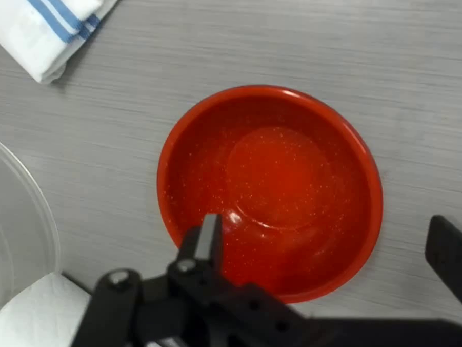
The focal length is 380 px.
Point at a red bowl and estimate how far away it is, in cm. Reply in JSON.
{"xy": [266, 163], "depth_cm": 30.9}
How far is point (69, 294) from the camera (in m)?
0.402
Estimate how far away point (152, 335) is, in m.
0.112
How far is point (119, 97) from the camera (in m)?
0.344
